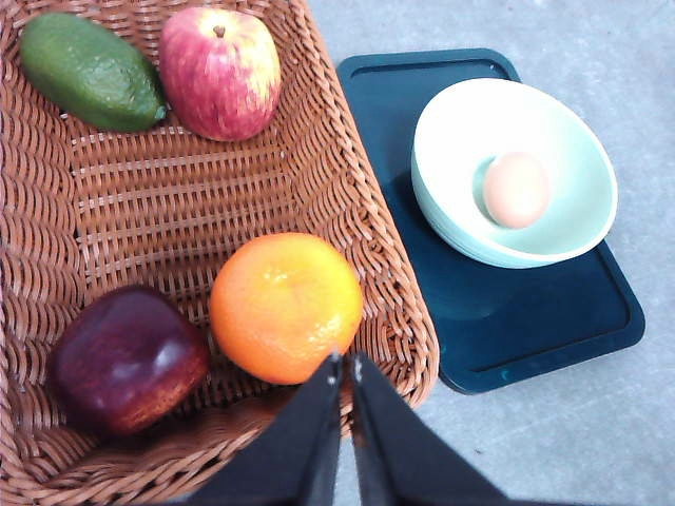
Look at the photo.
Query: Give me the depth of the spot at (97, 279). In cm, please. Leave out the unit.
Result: 27.0
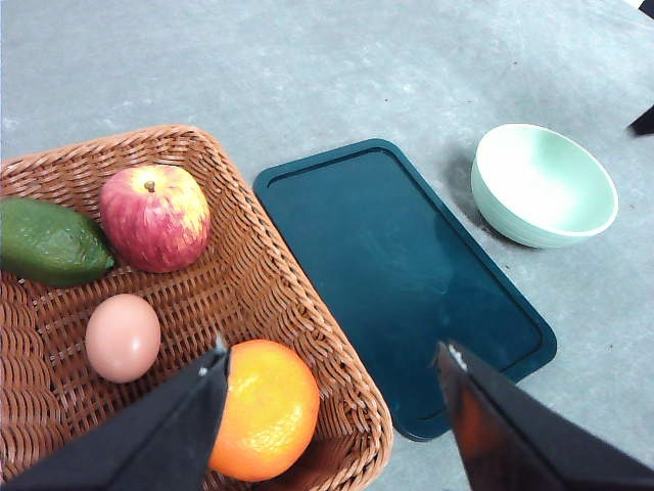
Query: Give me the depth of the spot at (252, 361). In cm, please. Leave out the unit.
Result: 27.0
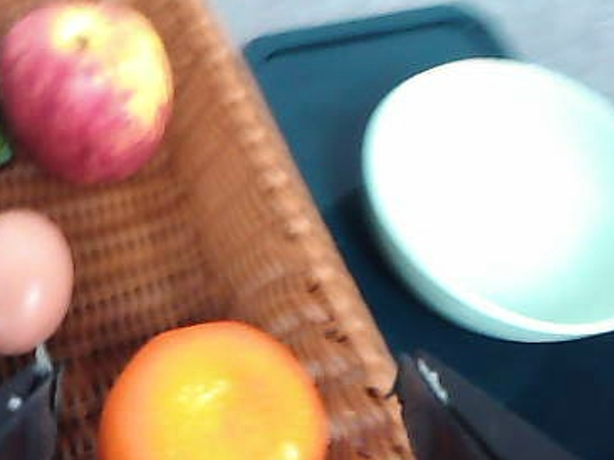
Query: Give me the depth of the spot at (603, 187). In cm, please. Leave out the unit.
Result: 39.0
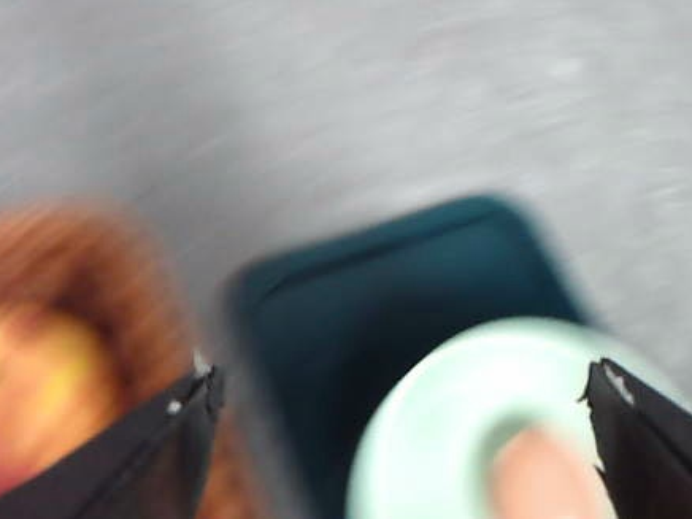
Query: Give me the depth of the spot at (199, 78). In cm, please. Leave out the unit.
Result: 39.3
